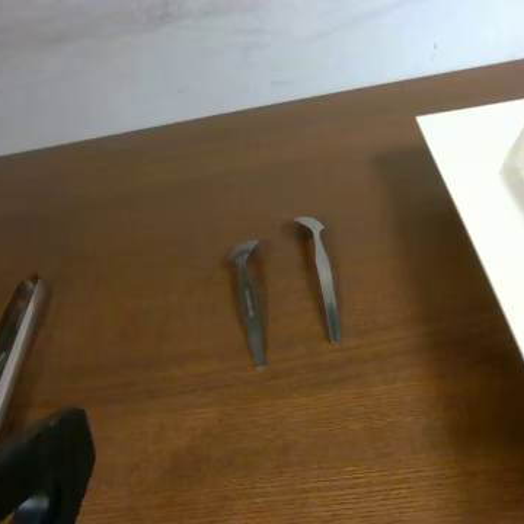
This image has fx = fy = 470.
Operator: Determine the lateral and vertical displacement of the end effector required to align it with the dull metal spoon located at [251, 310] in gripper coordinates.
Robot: Left by 4.7 cm; down by 10.1 cm.
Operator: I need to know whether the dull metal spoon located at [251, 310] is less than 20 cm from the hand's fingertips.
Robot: No.
